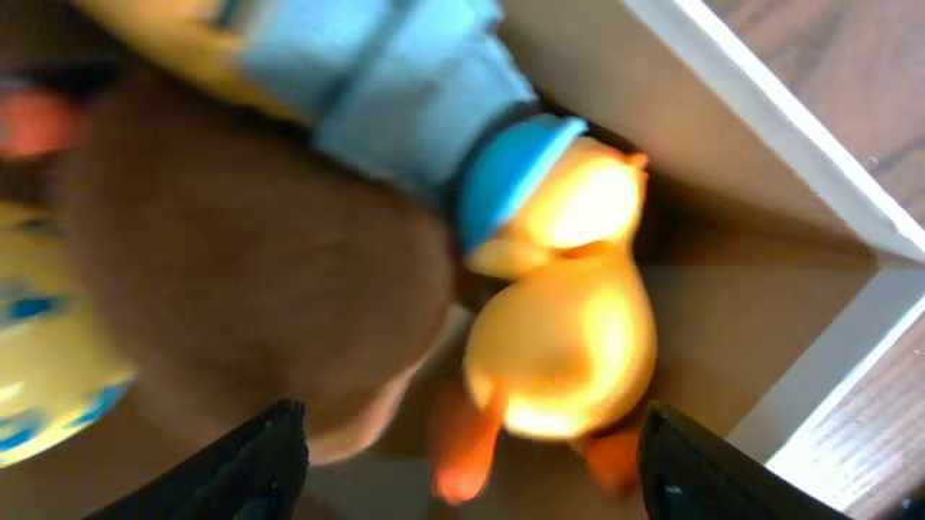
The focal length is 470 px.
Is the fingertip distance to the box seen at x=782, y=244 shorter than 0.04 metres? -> no
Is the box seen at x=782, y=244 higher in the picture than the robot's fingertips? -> yes
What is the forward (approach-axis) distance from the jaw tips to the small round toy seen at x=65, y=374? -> 14 millimetres
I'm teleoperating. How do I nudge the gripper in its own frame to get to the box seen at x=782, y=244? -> right: 83 millimetres, up: 23 millimetres, forward: 40 millimetres
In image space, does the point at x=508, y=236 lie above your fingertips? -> yes
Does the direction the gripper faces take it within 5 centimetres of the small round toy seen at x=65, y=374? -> no
